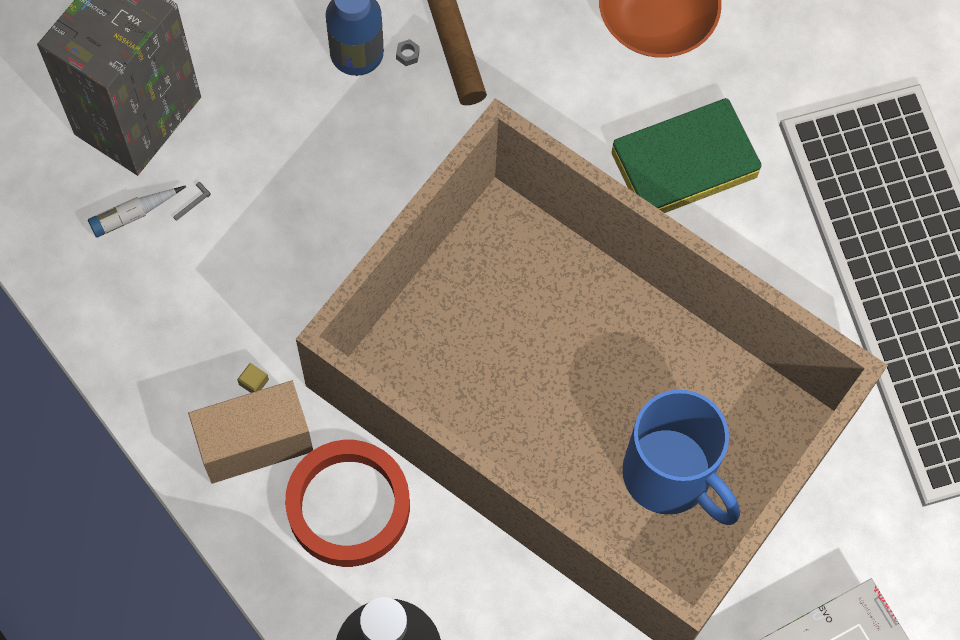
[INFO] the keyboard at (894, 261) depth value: 1.7 m.
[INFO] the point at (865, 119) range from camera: 1.7 m.
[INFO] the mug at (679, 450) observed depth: 1.6 m.
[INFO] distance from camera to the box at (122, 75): 1.6 m.
